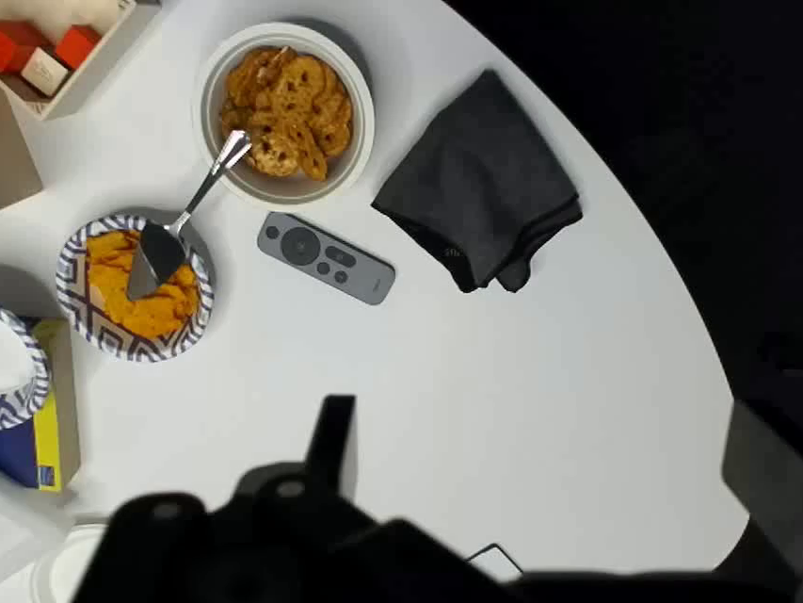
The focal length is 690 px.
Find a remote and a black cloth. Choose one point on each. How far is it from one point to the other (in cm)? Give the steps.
Remote: at (292, 241), depth ~ 68.0 cm
Black cloth: at (480, 196), depth ~ 65.0 cm
Gap in the image plane ~ 18.6 cm
Depth gap = 68.0 - 65.0 = 3.0 cm
Distance = sqrt(gap in the image plane**2 + depth gap**2) = sqrt(18.6**2 + 3.0**2) = 18.8 cm
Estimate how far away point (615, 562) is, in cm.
85.7
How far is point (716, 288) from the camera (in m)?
1.538
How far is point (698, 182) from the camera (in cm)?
144.2
